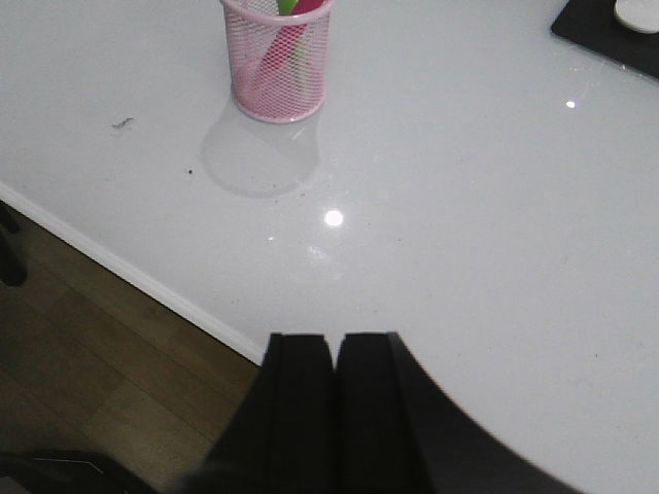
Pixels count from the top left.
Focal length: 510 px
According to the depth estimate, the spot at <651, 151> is 44.9 cm from the camera.
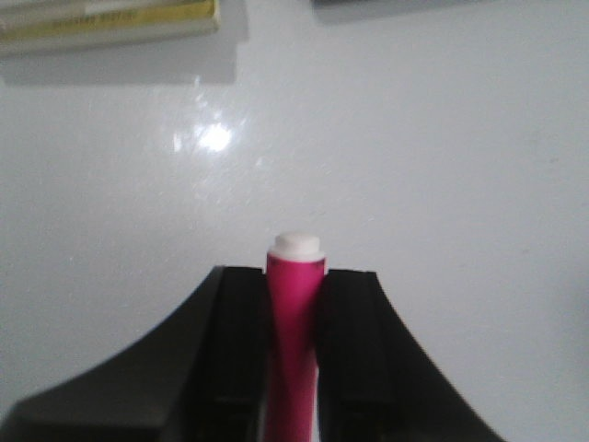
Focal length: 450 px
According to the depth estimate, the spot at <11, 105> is 29.9 cm from the camera.
